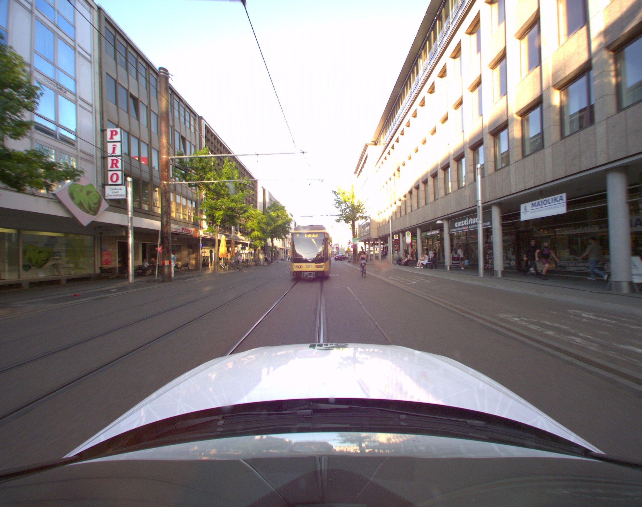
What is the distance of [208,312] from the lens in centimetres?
678

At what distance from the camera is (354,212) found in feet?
114

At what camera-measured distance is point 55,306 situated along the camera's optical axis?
7.89 m

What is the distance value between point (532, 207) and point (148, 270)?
77.9ft

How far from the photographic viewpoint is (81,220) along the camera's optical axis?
1121cm

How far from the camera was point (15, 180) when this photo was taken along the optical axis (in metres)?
7.48

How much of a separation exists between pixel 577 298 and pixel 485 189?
7.96 m

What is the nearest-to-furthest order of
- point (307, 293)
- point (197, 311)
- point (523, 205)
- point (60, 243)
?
point (197, 311) < point (307, 293) < point (523, 205) < point (60, 243)

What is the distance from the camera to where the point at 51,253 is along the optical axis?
12.5 meters

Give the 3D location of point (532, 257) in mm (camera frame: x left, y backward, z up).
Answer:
(-10453, -12105, -273)

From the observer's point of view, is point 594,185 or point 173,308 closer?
point 173,308

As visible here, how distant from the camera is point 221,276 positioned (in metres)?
18.8

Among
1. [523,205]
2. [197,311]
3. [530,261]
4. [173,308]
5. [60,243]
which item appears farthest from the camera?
[60,243]

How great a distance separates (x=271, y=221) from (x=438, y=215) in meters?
25.3

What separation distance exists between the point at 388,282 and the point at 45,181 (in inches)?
561

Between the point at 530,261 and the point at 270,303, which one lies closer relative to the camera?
the point at 270,303

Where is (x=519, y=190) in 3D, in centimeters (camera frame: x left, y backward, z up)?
(-863, -1069, 268)

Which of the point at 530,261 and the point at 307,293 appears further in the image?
the point at 530,261

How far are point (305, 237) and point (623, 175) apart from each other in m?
12.3

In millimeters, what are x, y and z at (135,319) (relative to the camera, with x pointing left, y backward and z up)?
(4936, -6253, -1738)

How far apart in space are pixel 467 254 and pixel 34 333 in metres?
24.7

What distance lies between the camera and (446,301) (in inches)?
305

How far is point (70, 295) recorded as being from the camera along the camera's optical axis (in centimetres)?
997
